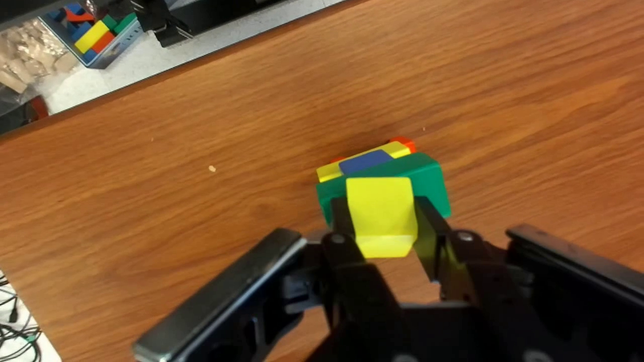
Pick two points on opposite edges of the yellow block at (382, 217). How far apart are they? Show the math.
True span ~ 3.5 cm
Endpoints: (377, 177), (388, 256)
Span in pixels = sqrt((388 - 377)**2 + (256 - 177)**2) = 80 px
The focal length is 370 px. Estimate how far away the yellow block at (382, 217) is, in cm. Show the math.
Depth = focal length * true span / span in pixels = 370 * 3.5 / 80 = 16.2 cm
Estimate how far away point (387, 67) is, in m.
0.271
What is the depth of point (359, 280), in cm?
9.7
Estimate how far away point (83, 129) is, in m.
0.267
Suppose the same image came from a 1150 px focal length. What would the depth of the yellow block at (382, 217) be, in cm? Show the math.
Depth = focal length * true span / span in pixels = 1150 * 3.5 / 80 = 50.3 cm
